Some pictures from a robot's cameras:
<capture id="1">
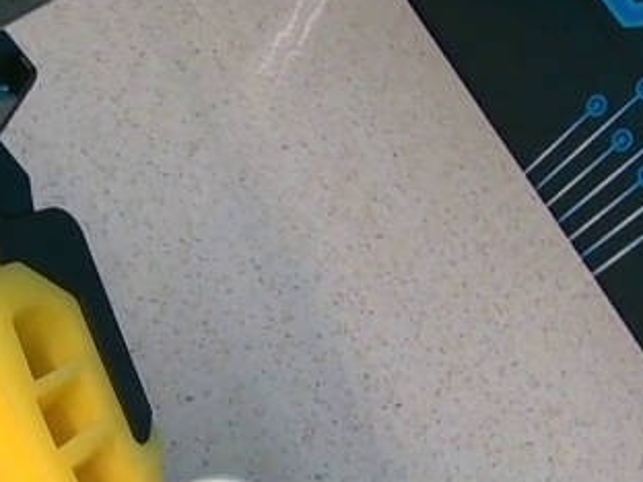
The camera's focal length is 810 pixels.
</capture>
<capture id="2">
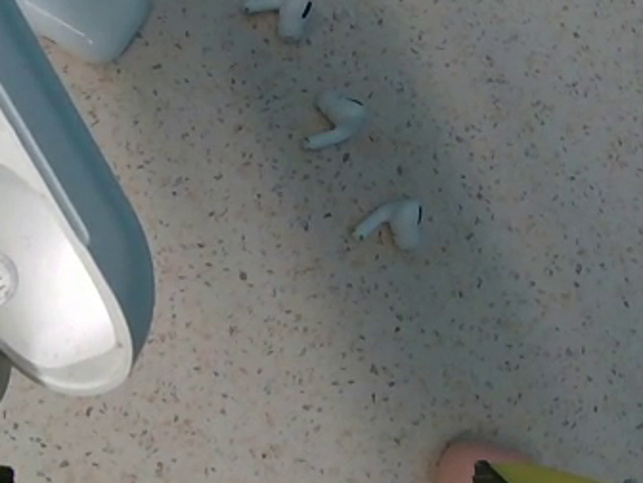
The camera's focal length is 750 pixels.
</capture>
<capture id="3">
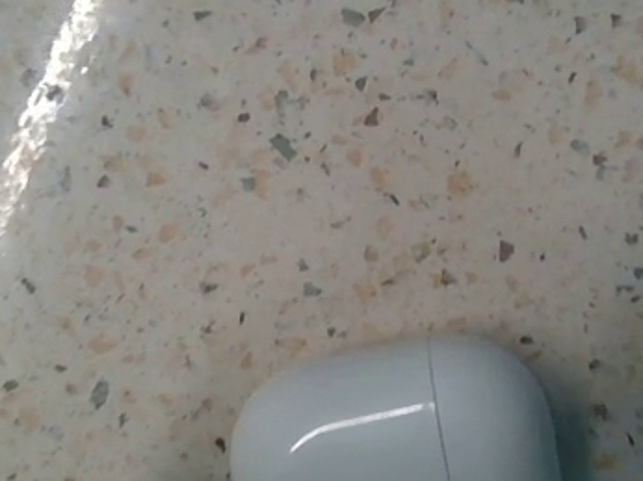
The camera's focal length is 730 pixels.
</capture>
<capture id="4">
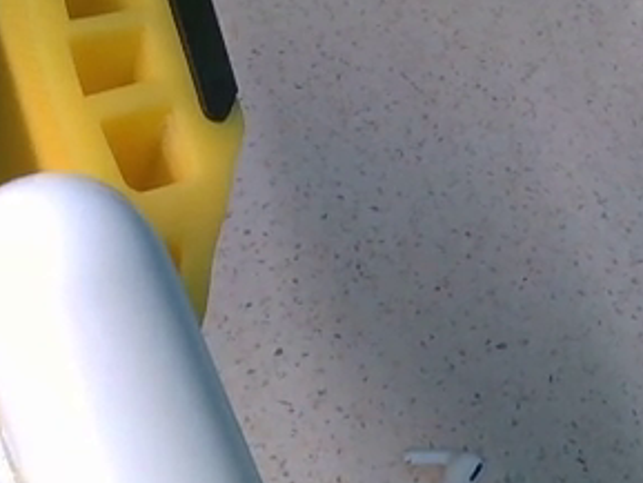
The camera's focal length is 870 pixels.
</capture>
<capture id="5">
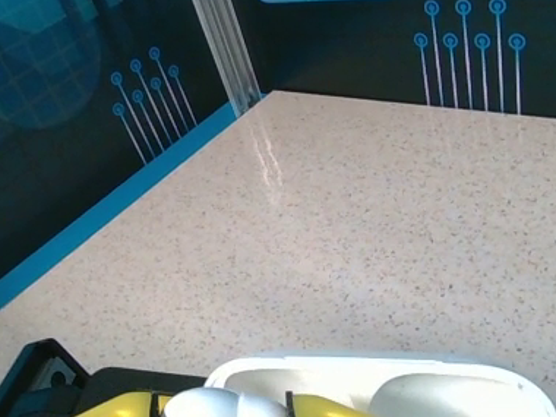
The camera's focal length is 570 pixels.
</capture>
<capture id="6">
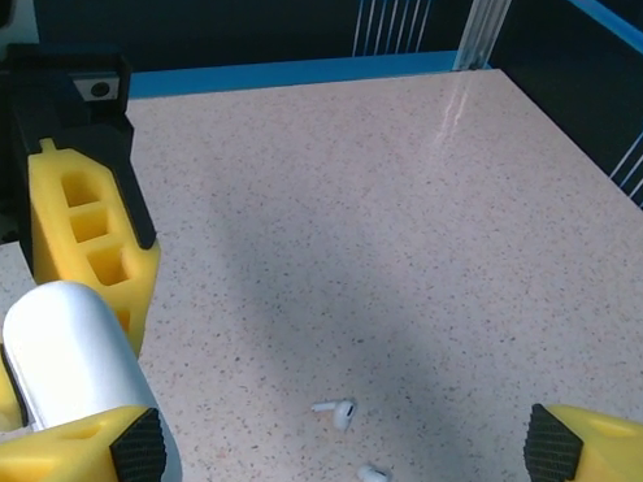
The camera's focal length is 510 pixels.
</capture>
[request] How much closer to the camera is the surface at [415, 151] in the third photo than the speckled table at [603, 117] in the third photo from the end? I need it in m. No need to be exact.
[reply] 0.41 m
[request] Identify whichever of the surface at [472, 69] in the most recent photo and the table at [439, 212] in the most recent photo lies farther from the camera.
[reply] the surface at [472, 69] in the most recent photo
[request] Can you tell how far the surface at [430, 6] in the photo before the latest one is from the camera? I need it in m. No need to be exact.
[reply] 0.67 m
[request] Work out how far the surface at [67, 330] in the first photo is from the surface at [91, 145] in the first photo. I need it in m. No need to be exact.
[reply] 0.42 m
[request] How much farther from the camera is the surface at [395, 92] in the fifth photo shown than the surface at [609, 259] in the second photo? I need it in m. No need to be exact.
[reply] 0.40 m
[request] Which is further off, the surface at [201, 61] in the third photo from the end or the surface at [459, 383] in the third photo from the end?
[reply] the surface at [459, 383] in the third photo from the end
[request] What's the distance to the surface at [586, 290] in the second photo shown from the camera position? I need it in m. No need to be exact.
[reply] 0.37 m
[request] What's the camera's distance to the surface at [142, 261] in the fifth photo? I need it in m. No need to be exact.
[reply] 0.65 m
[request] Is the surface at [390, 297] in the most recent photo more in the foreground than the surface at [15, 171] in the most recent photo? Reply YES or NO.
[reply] NO
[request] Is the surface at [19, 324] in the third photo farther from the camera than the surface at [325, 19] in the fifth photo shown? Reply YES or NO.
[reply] NO
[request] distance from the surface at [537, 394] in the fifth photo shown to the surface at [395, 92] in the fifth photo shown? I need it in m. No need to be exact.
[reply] 0.71 m
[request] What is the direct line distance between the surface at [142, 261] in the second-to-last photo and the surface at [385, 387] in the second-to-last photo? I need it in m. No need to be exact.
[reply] 0.58 m
